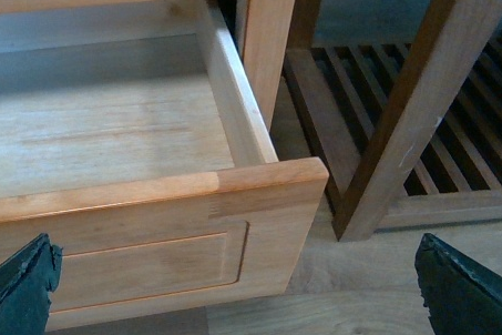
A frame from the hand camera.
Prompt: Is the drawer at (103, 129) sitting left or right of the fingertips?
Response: left

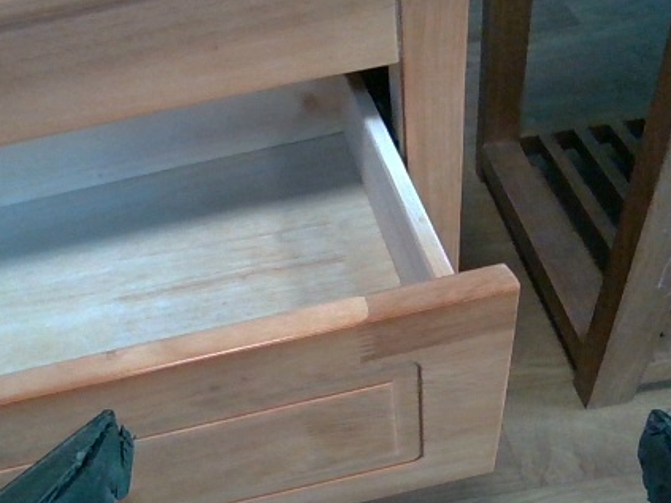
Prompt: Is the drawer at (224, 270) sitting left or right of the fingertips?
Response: left

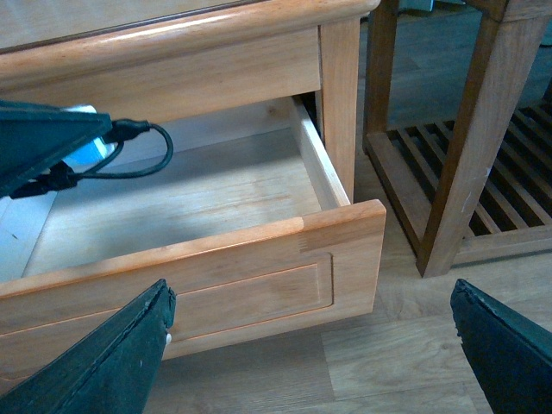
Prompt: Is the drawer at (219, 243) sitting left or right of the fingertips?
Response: left

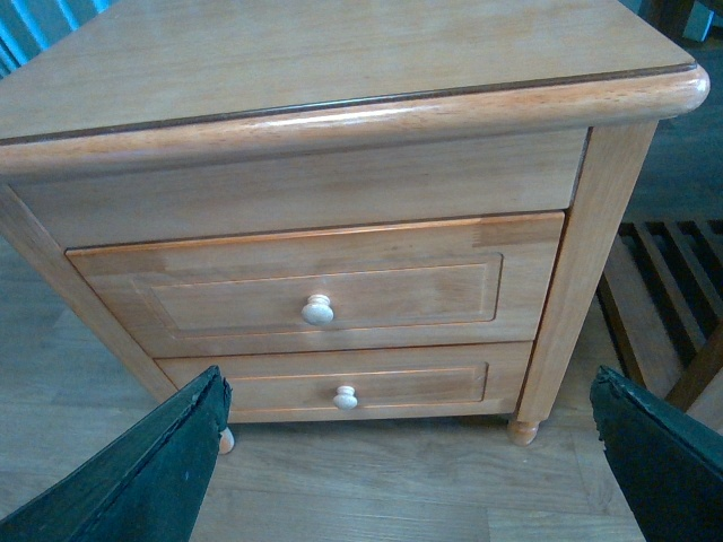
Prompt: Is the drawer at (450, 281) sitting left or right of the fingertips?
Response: right

